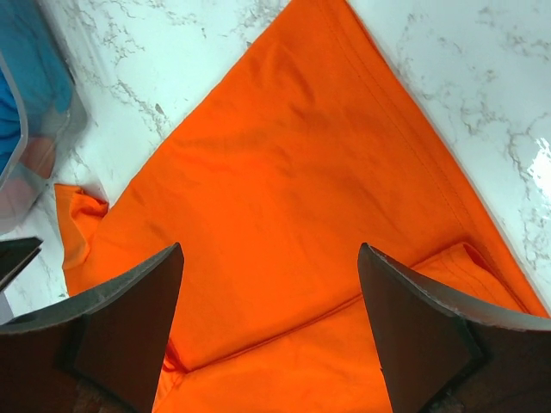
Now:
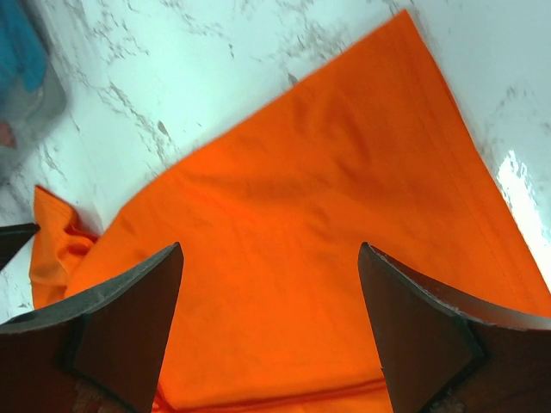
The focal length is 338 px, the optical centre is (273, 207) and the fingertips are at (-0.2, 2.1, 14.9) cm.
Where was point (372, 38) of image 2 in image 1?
out of view
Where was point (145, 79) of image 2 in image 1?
[143, 71]
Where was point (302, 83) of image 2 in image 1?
[254, 45]
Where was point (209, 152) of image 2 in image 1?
[193, 120]
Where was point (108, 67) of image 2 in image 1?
[116, 67]
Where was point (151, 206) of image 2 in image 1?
[153, 177]
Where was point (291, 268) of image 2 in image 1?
[265, 207]
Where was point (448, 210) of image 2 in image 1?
[379, 128]
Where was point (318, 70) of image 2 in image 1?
[264, 31]
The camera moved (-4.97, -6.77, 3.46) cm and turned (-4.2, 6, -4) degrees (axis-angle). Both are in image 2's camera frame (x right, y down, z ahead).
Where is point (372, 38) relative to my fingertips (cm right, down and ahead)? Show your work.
In image 1: out of view, so can't triangulate
Depth by eye ≈ 19.1 cm
Right of the camera ≈ 5.7 cm
Down from the camera ≈ -9.7 cm
From the fingertips = (right, down, depth) - fingertips = (5.7, -9.7, 19.1) - (-0.2, 2.1, 14.9) = (5.9, -11.8, 4.2) cm
If I closed now, would that point be between the fingertips? no
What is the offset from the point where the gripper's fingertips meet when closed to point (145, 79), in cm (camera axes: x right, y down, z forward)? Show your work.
In image 1: (143, 71)
Lens distortion: small
Corrected for the turn = (143, 71) rotated by (4.2, -6, 4) degrees = (107, 23)
Disparity in y = 23 - 79 = -56 px
Pixels from centre = 23 - 207 = -184 px
Depth = (focal length · move down - pixels from centre · move ahead) / disparity = (338 · (-6.77) - (-184) · 3.46) / (-56) = (-2288.26 - (-636.64)) / (-56) = -1651.62 / (-56) = 29.5 cm
Right of the camera ≈ -11.4 cm
Down from the camera ≈ -11.3 cm
From the fingertips = (right, down, depth) - fingertips = (-11.4, -11.3, 29.5) - (-0.2, 2.1, 14.9) = (-11.2, -13.4, 14.6) cm
If I closed now, would that point be between the fingertips? no
